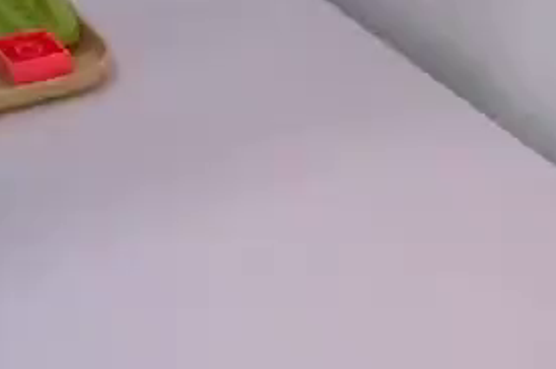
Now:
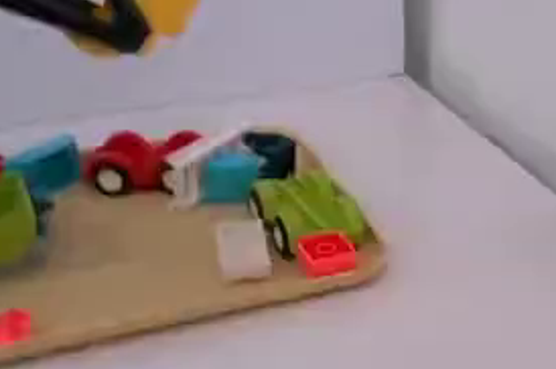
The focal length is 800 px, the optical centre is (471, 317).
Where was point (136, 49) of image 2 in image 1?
out of view
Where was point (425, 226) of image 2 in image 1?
[154, 23]
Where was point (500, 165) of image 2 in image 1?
out of view
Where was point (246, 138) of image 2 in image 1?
out of view
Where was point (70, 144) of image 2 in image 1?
out of view
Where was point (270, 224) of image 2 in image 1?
out of view
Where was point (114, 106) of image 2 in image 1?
out of view
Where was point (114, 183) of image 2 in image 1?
out of view
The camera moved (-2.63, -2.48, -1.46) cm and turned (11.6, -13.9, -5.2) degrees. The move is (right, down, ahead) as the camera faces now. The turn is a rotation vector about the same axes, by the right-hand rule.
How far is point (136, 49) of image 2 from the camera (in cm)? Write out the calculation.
In image 1: out of view, so can't triangulate
Depth ≈ 33.4 cm
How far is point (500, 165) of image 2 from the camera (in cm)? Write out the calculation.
In image 1: out of view, so can't triangulate
Depth ≈ 70.4 cm
